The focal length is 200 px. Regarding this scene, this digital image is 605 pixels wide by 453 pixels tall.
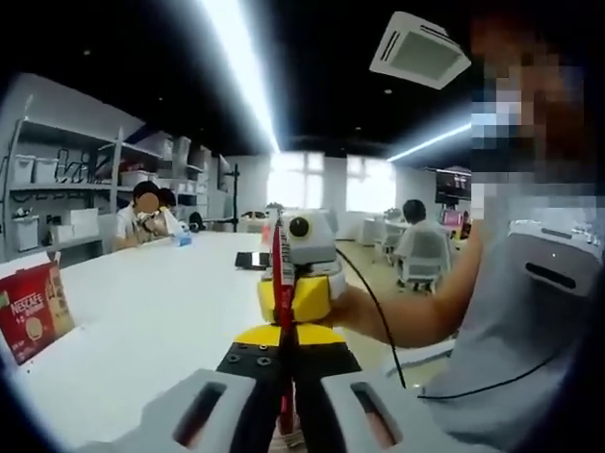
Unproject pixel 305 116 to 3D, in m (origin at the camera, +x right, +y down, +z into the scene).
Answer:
(0.063, -1.976, 3.291)

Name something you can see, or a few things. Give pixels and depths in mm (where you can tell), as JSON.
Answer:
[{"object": "white table", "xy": [158, 314], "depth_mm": 389}, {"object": "red Nescafe box", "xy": [33, 314]}, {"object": "thin red coffee stick pouch", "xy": [283, 254]}]

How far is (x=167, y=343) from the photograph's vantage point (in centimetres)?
29.2

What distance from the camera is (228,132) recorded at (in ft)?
12.418

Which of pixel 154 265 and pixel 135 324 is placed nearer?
pixel 135 324

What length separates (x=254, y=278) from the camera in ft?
2.404

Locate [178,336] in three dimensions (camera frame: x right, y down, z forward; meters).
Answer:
(-0.263, 0.233, 0.327)

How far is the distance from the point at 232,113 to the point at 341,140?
8.179ft

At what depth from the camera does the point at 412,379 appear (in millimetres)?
332

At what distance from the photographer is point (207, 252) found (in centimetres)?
107.6

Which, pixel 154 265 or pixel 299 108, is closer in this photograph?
pixel 154 265

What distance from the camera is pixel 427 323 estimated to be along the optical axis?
0.246m

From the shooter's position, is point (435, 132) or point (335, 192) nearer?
point (435, 132)

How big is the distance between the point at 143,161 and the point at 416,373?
3666 millimetres

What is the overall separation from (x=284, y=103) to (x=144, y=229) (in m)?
2.726

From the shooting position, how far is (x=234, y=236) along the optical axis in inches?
65.83

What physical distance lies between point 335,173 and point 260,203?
1.974 metres

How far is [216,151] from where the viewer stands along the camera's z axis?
181.51 inches
